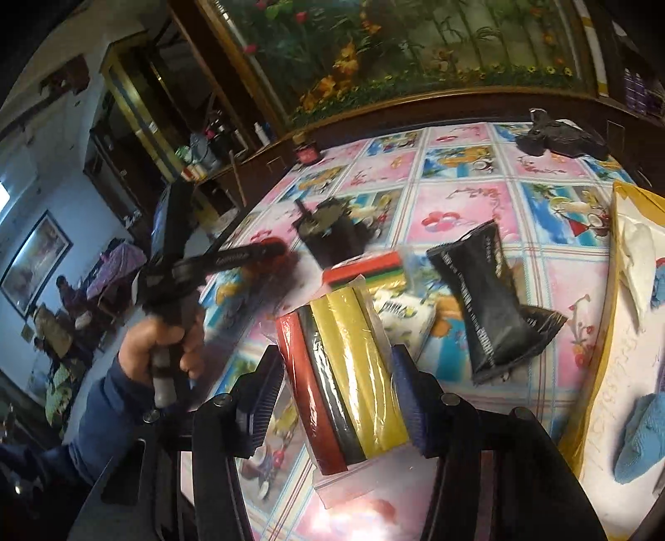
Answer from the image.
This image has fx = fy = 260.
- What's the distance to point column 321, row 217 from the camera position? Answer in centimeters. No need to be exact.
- 24cm
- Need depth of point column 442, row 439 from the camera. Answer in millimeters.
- 64mm
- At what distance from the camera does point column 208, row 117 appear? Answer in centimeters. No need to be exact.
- 140cm
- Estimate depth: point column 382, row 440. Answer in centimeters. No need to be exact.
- 9cm
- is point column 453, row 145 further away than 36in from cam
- no
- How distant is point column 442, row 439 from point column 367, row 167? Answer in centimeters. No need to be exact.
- 43cm
